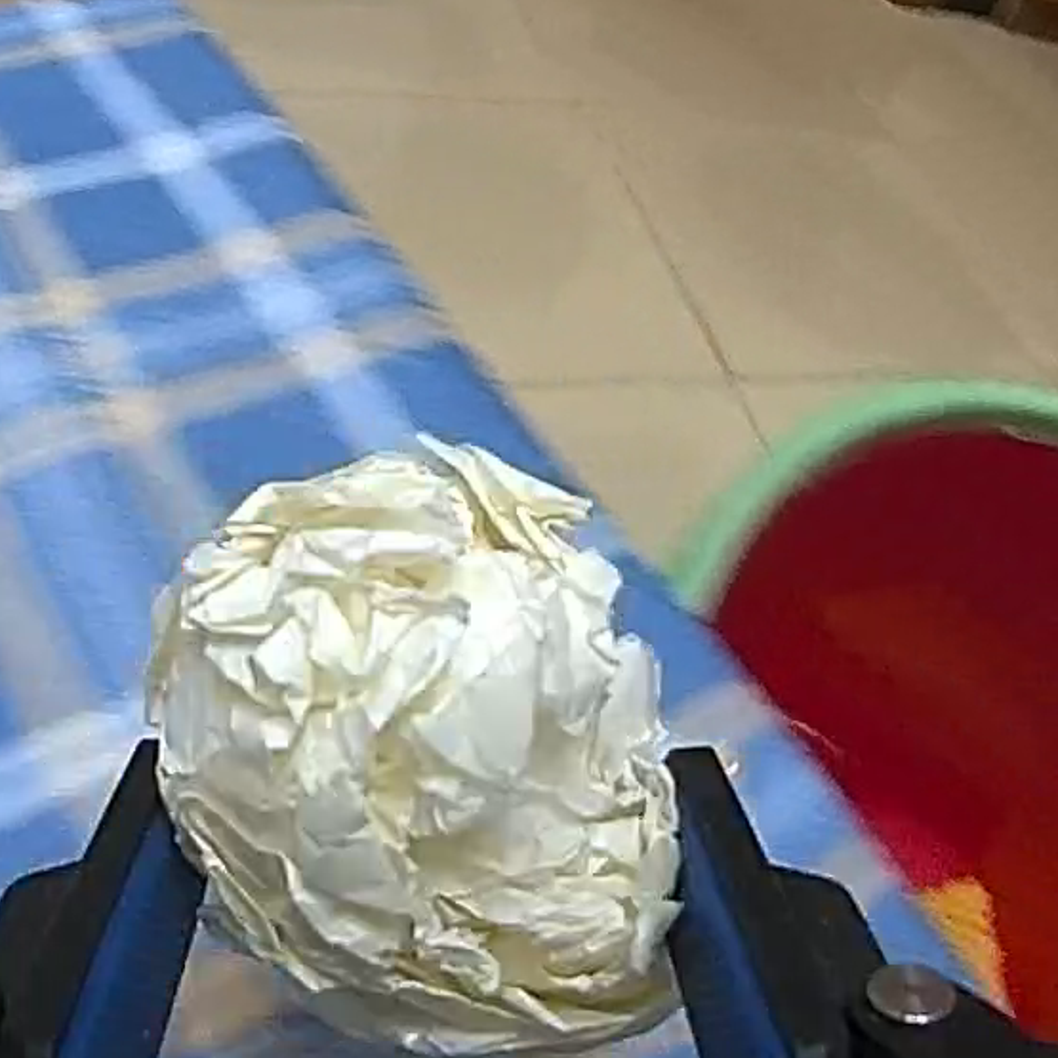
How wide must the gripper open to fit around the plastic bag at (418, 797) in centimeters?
Roughly 4.4 centimeters.

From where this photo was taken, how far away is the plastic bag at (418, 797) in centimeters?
Roughly 8.8 centimeters.

